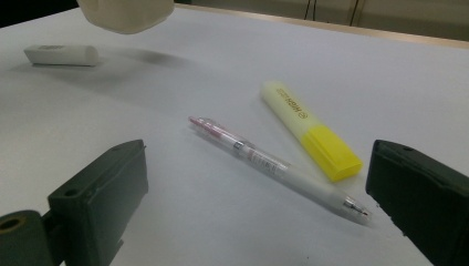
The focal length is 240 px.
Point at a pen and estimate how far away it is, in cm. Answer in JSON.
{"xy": [318, 191], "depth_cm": 14.9}
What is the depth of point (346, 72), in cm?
27.3
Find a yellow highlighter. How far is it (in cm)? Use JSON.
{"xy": [339, 163], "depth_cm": 15.7}
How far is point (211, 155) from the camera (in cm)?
18.3
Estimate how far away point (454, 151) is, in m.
0.178
